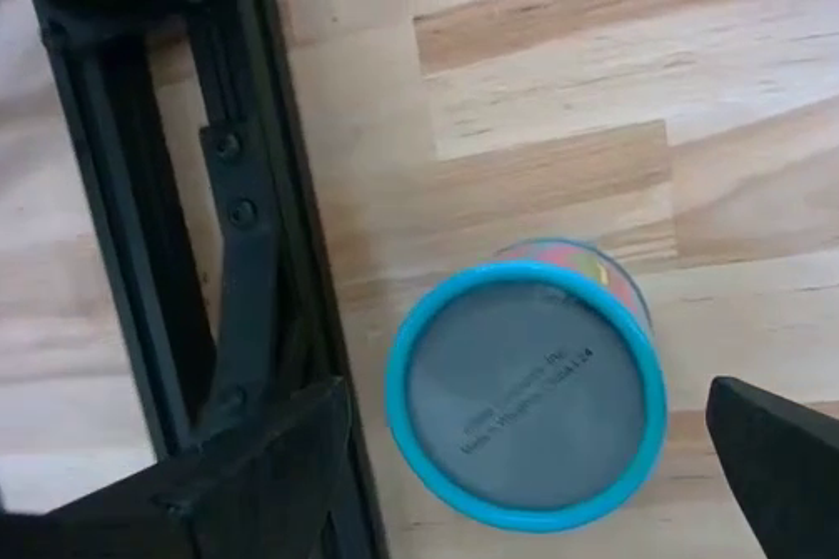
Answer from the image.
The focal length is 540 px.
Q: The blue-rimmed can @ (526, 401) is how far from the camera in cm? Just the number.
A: 12.4
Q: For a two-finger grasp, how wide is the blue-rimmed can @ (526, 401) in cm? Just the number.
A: 6.4
